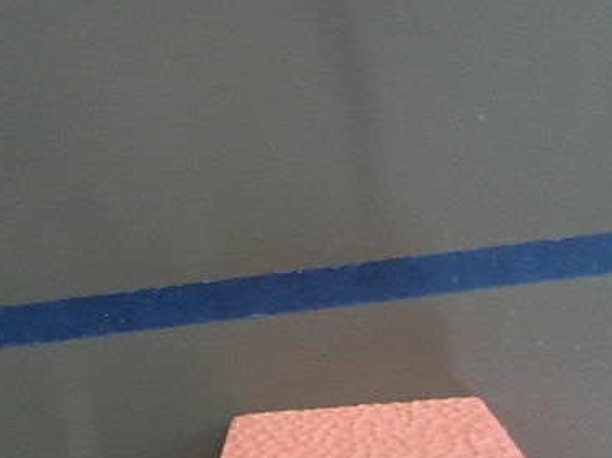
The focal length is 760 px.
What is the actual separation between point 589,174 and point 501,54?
1.39 inches

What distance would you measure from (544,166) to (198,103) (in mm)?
83

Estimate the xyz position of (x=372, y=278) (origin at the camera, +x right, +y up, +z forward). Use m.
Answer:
(0.016, -0.012, 0.181)

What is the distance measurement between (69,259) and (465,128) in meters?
0.10

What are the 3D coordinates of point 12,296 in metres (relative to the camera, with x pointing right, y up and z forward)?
(-0.070, -0.016, 0.183)

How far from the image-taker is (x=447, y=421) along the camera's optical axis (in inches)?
6.57

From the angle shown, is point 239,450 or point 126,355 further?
point 126,355

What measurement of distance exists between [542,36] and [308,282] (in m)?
0.08

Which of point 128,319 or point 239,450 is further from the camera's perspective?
point 128,319

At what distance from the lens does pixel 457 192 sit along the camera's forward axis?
0.589 feet

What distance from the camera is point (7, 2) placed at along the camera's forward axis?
17.8cm

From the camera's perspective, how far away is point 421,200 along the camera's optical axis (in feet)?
0.59

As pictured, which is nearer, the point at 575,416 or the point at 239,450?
the point at 239,450

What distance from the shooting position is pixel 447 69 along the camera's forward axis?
17.8 centimetres

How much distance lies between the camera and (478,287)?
0.18 m

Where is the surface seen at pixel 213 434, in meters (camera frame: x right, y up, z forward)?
(-0.022, -0.049, 0.185)

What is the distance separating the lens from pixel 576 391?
0.599 feet

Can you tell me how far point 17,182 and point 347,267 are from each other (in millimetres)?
81

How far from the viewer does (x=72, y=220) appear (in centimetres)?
18.1

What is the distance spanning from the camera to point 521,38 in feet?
0.58

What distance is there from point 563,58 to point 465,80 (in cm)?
2.4
